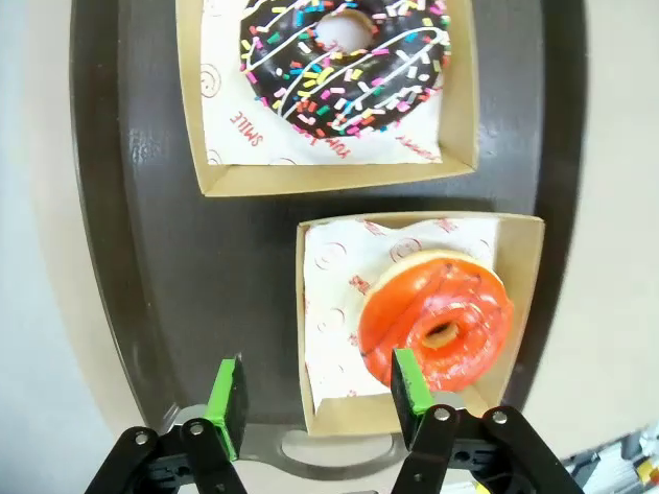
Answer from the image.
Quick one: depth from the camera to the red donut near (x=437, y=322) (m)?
Depth: 0.196 m.

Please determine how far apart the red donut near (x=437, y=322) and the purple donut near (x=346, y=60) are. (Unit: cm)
13.8 cm or so.

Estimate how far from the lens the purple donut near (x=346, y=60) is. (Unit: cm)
Depth: 14.0 cm.

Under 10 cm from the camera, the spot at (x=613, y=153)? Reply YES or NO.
NO

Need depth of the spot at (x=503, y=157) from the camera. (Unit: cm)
Its depth is about 21.1 cm.

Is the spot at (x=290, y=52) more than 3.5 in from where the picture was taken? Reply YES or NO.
YES

